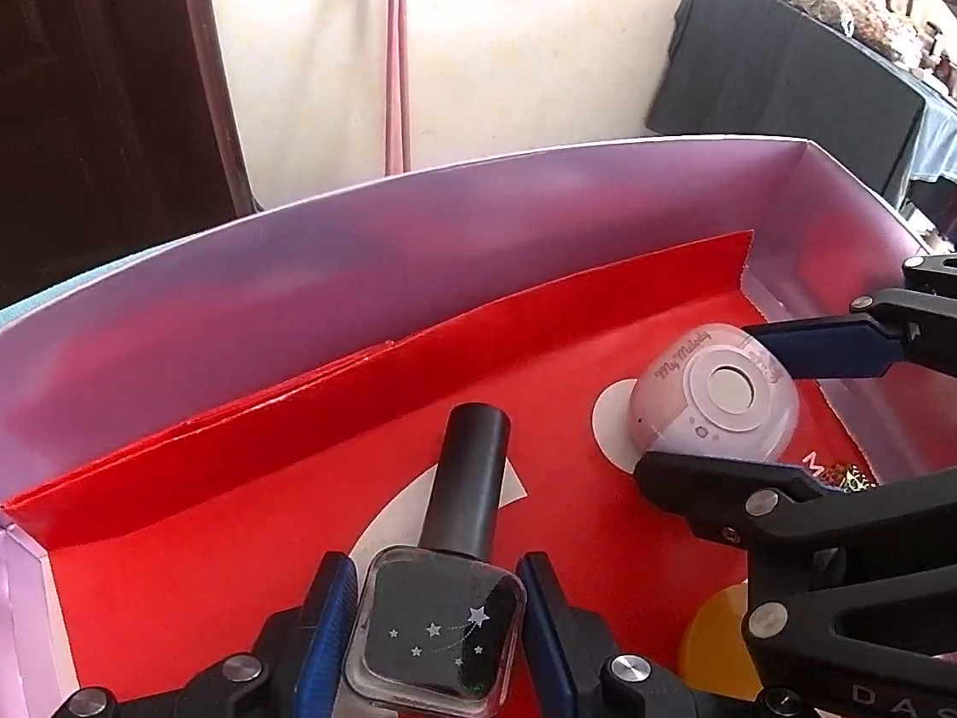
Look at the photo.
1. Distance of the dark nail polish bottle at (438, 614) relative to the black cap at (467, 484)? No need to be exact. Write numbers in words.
three centimetres
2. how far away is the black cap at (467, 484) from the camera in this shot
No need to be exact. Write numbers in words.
twelve centimetres
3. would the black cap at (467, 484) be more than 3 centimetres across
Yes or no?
no
